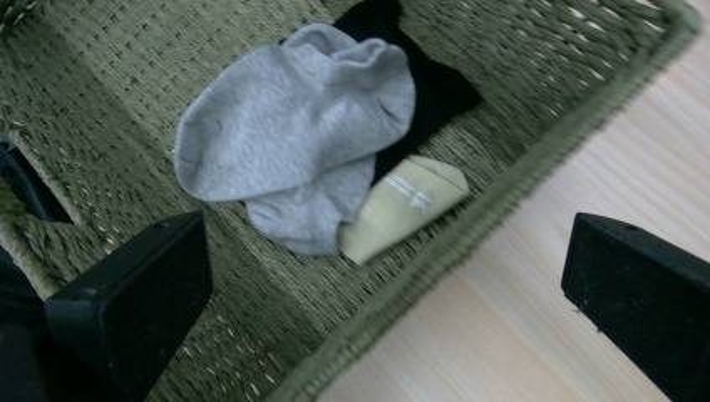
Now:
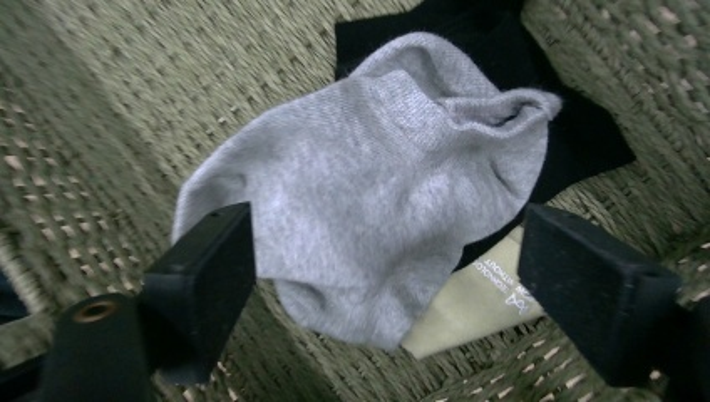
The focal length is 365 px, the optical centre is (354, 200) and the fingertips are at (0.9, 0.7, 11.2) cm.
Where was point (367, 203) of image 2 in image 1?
[294, 120]
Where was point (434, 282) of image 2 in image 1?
[358, 194]
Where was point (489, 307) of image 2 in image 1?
[401, 210]
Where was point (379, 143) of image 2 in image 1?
[296, 80]
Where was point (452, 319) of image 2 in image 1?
[377, 225]
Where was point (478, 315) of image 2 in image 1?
[394, 219]
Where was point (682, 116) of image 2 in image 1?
[503, 68]
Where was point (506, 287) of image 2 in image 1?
[409, 193]
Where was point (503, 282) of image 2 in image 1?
[407, 190]
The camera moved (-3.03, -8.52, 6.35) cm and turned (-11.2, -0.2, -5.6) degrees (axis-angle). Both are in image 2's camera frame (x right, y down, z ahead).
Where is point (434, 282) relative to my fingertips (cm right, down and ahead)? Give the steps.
Same point in image 1: (358, 194)
Lens distortion: small
With the camera's turn undone = (358, 194) rotated by (11.2, 0.2, 5.6) degrees = (364, 122)
Shift in y = 122 - 282 = -160 px
Pixels from centre = 122 - 200 = -78 px
Depth = (focal length × move down - pixels from centre × move ahead) / shift = (365 × (-8.52) - (-78) × 6.35) / (-160) = (-3109.8 - (-495.3)) / (-160) = -2614.5 / (-160) = 16.3 cm
Right of the camera = (x - centre x) × depth / focal length = (434 - 354) × 16.3 / 365 = 3.6 cm
Down from the camera = (y - centre y) × depth / focal length = (282 - 200) × 16.3 / 365 = 3.7 cm
Offset = (right, down, depth) - fingertips = (3.6, 3.7, 16.3) - (0.9, 0.7, 11.2) = (2.7, 3.0, 5.1) cm
Between the fingers? no
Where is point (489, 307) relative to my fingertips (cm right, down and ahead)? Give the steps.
Same point in image 1: (401, 210)
Lens distortion: small
With the camera's turn undone = (401, 210) rotated by (11.2, 0.2, 5.6) degrees = (405, 143)
Shift in y = 143 - 307 = -164 px
Pixels from centre = 143 - 200 = -57 px
Depth = (focal length × move down - pixels from centre × move ahead) / shift = (365 × (-8.52) - (-57) × 6.35) / (-164) = (-3109.8 - (-361.95)) / (-164) = -2747.85 / (-164) = 16.8 cm
Right of the camera = (x - centre x) × depth / focal length = (489 - 354) × 16.8 / 365 = 6.2 cm
Down from the camera = (y - centre y) × depth / focal length = (307 - 200) × 16.8 / 365 = 4.9 cm
Offset = (right, down, depth) - fingertips = (6.2, 4.9, 16.8) - (0.9, 0.7, 11.2) = (5.3, 4.2, 5.6) cm
Between the fingers? no
